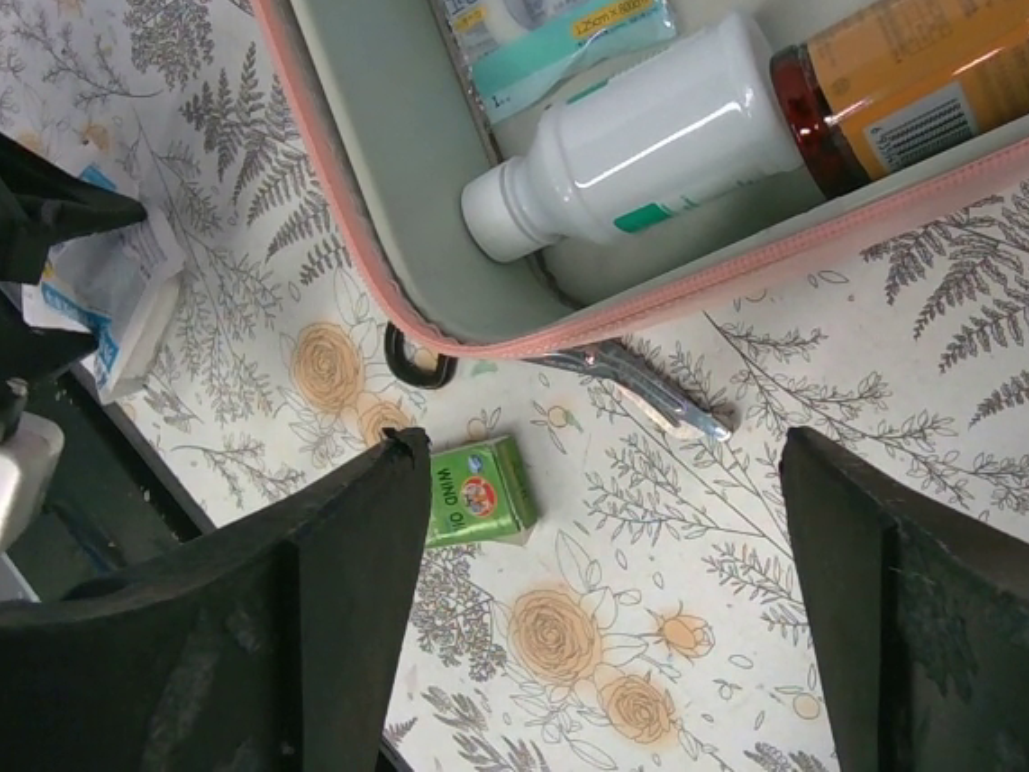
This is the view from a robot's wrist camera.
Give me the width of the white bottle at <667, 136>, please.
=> 40 millimeters
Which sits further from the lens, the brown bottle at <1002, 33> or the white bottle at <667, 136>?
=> The white bottle
